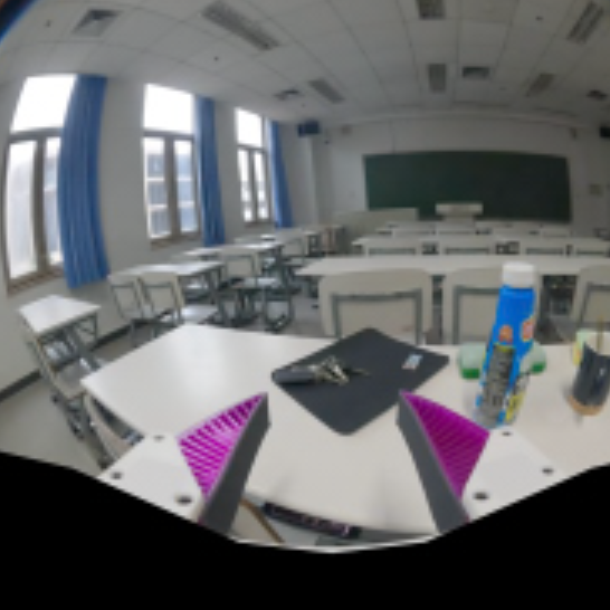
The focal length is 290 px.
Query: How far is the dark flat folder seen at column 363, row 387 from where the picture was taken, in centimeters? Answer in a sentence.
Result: The depth of the dark flat folder seen at column 363, row 387 is 45.8 cm.
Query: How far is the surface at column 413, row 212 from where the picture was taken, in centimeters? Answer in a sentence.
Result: The depth of the surface at column 413, row 212 is 409.3 cm.
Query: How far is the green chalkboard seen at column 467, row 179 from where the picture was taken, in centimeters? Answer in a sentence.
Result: The depth of the green chalkboard seen at column 467, row 179 is 488.3 cm.
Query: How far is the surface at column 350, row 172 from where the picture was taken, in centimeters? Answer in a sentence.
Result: The depth of the surface at column 350, row 172 is 585.7 cm.
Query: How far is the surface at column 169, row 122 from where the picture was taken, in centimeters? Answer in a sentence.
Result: The depth of the surface at column 169, row 122 is 298.5 cm.
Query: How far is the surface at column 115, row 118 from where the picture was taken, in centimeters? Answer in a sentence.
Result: The depth of the surface at column 115, row 118 is 218.3 cm.
